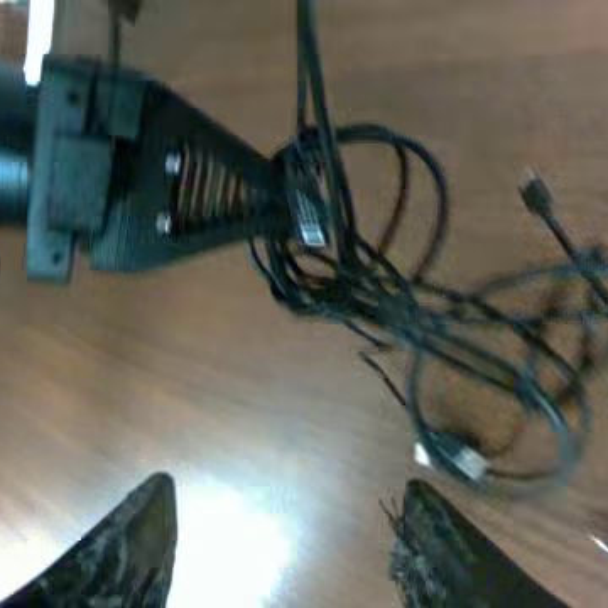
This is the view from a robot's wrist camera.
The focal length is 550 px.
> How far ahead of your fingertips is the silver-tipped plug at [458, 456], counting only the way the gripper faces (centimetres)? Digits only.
18.2
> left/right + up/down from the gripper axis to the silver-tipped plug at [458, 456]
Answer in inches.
right 3.8; down 5.6
